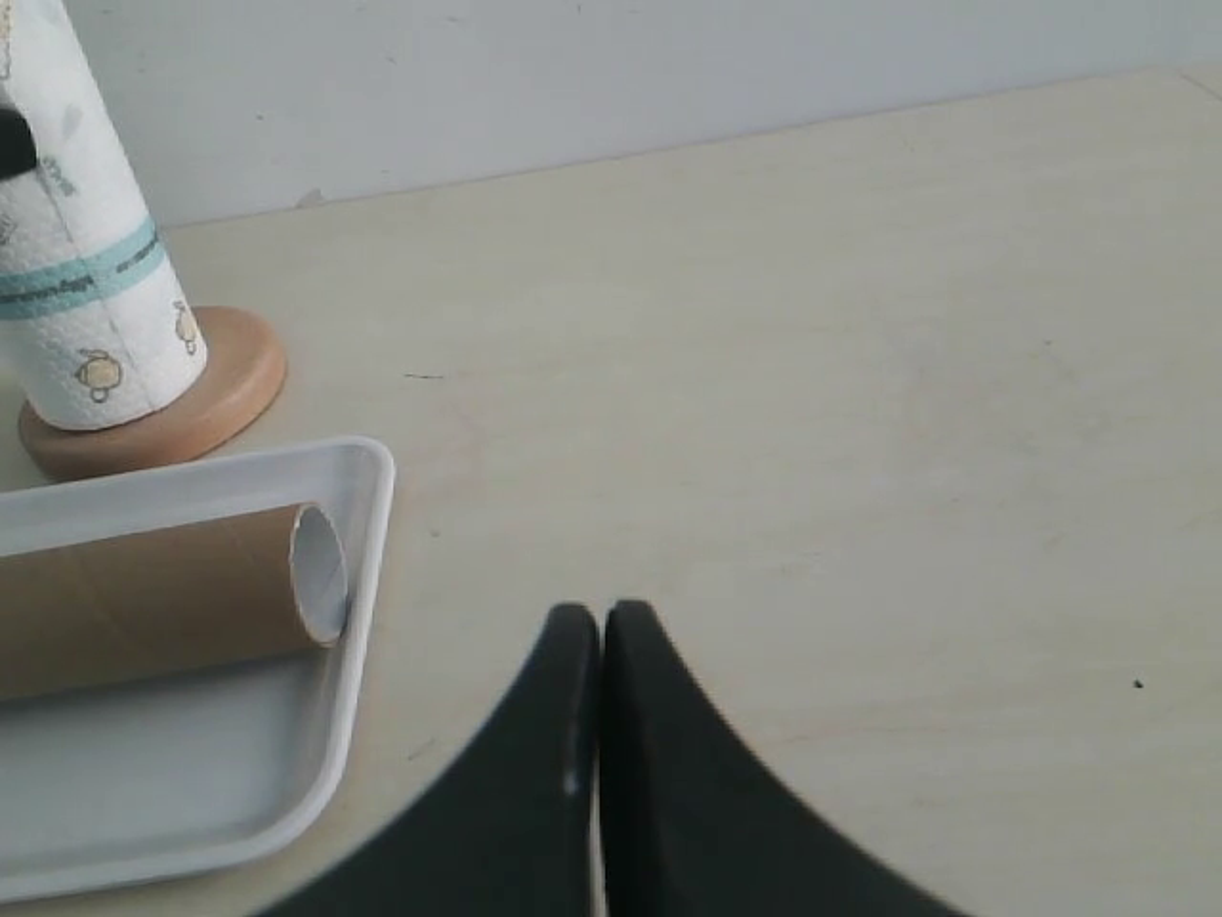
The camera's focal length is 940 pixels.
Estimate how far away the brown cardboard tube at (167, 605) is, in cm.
31.8
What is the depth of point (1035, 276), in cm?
46.5
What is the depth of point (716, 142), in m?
0.653
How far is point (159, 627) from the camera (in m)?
0.309
